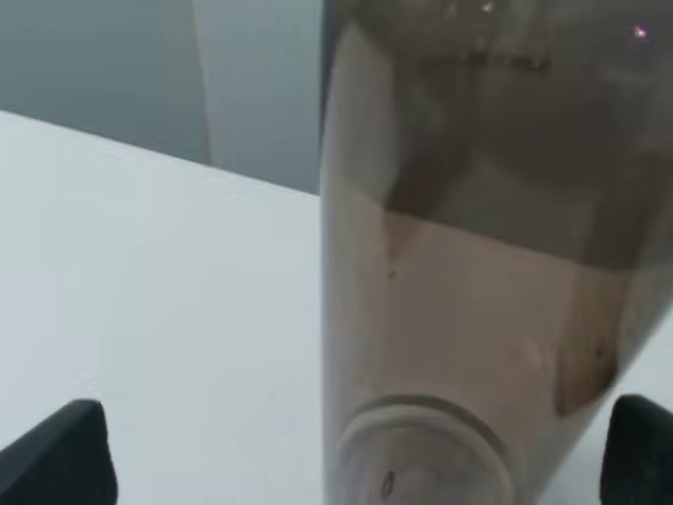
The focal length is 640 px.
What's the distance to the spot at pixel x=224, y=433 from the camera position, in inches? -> Roughly 8.9 in from the viewpoint.
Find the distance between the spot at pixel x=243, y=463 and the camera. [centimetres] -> The camera is 22.0 cm from the spot at pixel x=243, y=463.
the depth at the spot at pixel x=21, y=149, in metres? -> Roughly 0.331 m.
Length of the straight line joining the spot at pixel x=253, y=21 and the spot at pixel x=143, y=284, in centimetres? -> About 22.0 cm.
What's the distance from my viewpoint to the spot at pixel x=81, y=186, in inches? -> It's about 12.5 in away.
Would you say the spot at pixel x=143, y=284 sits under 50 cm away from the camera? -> Yes.
